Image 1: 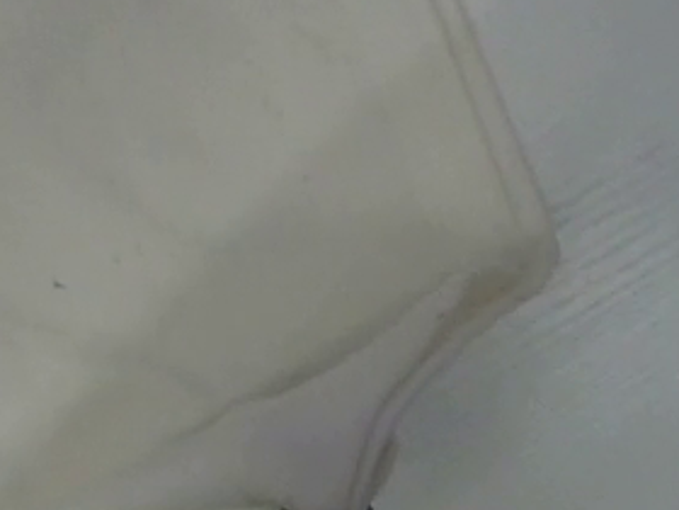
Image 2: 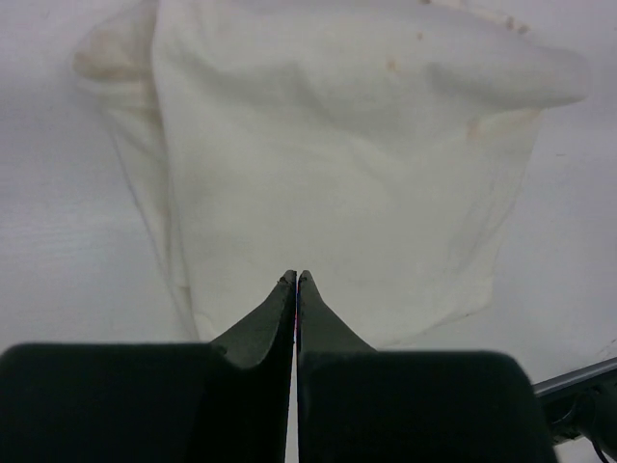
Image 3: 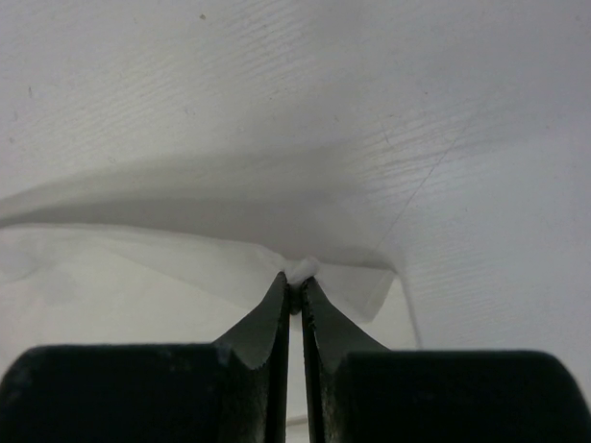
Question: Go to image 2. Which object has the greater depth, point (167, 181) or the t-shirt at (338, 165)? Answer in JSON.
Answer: {"estimate": "t-shirt at (338, 165)"}

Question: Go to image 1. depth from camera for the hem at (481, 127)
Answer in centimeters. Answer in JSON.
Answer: {"estimate_cm": 25.1}

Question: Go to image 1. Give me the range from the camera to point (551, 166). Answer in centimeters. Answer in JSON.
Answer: {"estimate_cm": 25.1}

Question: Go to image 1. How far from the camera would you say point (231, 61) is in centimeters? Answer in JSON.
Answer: {"estimate_cm": 25.1}

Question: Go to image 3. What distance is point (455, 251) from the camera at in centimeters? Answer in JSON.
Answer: {"estimate_cm": 19.6}

